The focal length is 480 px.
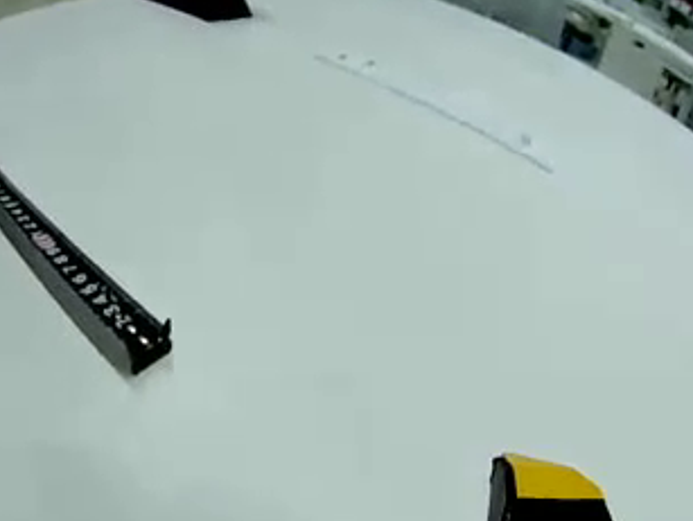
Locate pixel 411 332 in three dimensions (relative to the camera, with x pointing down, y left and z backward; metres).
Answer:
(0.040, -0.038, -0.265)

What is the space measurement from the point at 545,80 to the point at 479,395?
22.98 inches

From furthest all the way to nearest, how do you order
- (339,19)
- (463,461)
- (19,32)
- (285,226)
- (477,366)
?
1. (339,19)
2. (19,32)
3. (285,226)
4. (477,366)
5. (463,461)

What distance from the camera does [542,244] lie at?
354mm

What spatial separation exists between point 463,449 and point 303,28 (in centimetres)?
55.0

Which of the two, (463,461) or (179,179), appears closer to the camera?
(463,461)

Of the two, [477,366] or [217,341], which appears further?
[477,366]

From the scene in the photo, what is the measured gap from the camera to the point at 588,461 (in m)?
0.230

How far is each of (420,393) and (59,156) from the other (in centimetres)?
29.1

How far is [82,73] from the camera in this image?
1.289ft

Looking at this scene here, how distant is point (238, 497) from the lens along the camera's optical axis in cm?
17.9

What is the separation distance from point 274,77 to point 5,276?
0.328 m

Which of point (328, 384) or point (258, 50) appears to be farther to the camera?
point (258, 50)

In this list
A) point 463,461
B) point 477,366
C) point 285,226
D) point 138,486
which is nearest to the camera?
point 138,486

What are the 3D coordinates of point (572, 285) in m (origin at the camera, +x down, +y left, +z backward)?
(0.021, -0.171, -0.330)

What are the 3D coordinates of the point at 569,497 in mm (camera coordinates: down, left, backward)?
(46, -47, -79)

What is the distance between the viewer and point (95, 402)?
18.9cm

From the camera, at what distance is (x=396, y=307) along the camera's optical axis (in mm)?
275

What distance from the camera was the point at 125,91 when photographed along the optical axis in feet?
1.249

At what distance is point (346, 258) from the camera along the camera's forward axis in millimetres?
294

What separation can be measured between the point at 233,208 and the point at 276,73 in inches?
8.81

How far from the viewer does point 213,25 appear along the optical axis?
0.538 m

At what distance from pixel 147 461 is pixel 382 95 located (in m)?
0.407
